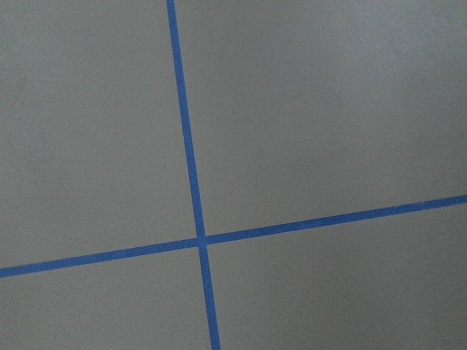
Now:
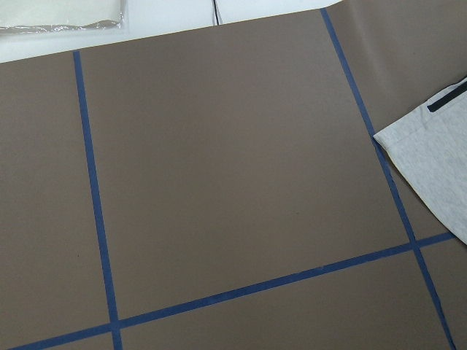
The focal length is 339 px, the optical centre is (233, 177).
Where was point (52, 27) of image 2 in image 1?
out of view
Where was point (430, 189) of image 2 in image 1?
out of view
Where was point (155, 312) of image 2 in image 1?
[244, 231]
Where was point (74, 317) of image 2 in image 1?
[159, 229]
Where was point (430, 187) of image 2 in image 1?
out of view
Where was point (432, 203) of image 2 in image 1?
out of view
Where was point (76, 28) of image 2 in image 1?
out of view
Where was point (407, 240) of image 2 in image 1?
out of view
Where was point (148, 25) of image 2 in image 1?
out of view
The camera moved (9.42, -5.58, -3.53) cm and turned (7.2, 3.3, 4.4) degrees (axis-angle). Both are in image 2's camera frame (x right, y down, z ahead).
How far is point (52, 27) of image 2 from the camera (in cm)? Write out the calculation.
In image 1: out of view, so can't triangulate
Estimated depth ≈ 59.2 cm
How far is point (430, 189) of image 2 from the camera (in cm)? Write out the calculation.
In image 1: out of view, so can't triangulate
Estimated depth ≈ 48.6 cm
